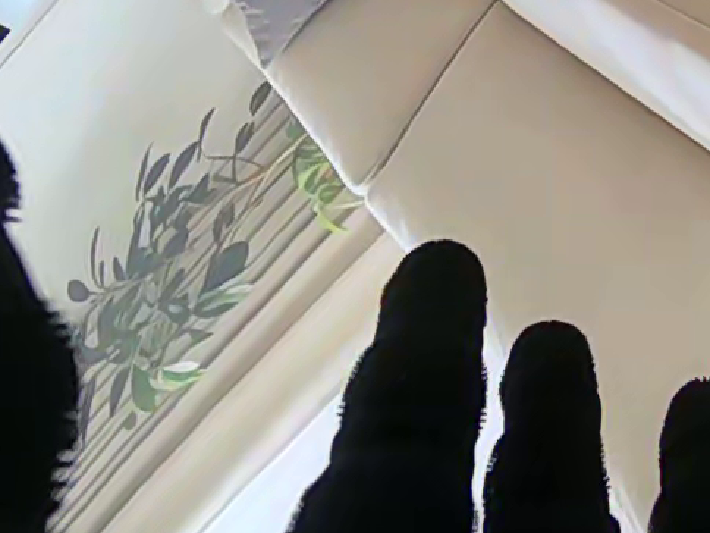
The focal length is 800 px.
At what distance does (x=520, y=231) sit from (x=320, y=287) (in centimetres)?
19.3

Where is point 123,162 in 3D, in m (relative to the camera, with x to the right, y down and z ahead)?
(-0.244, -0.116, 0.932)

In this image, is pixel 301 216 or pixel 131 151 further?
pixel 131 151

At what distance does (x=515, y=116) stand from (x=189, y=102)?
408 mm

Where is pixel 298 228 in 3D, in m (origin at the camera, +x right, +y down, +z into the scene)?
(-0.046, -0.036, 0.752)

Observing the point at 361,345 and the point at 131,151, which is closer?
the point at 361,345

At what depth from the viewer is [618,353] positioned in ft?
1.709

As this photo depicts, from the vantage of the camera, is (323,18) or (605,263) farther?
(323,18)

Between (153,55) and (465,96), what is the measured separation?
0.452m

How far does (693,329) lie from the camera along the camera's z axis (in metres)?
0.495

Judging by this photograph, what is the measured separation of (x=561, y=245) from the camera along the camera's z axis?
0.578m

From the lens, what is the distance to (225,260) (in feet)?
2.586

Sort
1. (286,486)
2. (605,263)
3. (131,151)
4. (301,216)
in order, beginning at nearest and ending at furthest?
1. (605,263)
2. (286,486)
3. (301,216)
4. (131,151)

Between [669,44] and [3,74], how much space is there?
2.985 ft

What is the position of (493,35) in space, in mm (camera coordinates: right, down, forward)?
(124, -205, 691)

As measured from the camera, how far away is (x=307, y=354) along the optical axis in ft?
2.276

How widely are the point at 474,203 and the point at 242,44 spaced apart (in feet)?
1.207

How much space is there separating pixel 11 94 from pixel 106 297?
40.1cm

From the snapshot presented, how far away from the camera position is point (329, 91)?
779 millimetres

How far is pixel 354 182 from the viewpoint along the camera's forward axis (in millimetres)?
718

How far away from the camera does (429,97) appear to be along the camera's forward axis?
0.706 m

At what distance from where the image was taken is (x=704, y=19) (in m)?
0.561

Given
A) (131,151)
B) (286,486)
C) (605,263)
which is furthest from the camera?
(131,151)
